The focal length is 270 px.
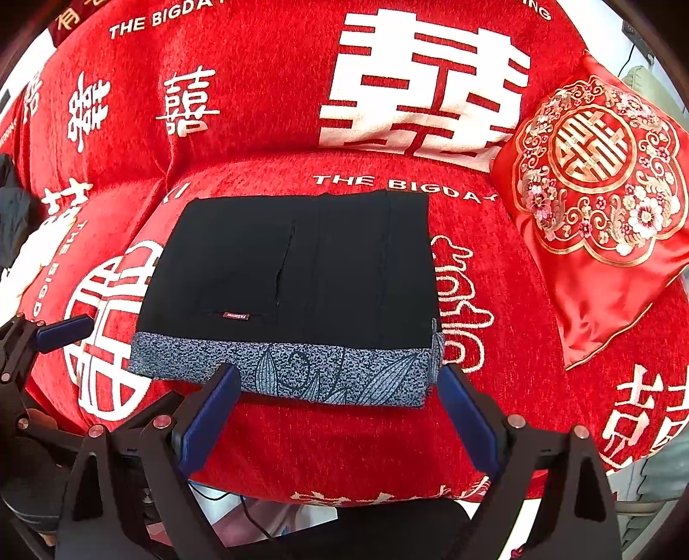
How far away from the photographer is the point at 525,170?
29.3 cm

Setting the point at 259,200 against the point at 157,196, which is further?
the point at 157,196

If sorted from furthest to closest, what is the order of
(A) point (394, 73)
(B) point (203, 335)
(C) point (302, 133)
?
(C) point (302, 133)
(A) point (394, 73)
(B) point (203, 335)

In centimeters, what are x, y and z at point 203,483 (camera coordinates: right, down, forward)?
(-14.8, 20.8, 20.5)

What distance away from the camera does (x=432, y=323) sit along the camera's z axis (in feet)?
0.598

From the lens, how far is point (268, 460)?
20.7cm

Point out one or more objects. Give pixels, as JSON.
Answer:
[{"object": "red embroidered cushion", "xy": [599, 194]}]

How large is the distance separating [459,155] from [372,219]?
1.111 ft

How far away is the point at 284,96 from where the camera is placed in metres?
0.340

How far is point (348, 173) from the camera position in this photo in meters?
0.399

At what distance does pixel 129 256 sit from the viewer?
334mm

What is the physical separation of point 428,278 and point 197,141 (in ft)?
1.583

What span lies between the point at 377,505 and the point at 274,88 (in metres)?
0.586

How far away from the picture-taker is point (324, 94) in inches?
13.39

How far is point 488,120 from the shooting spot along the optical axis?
1.109ft

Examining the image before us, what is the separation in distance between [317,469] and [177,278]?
0.221 metres

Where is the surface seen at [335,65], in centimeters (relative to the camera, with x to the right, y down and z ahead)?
(-0.6, -35.9, 30.4)
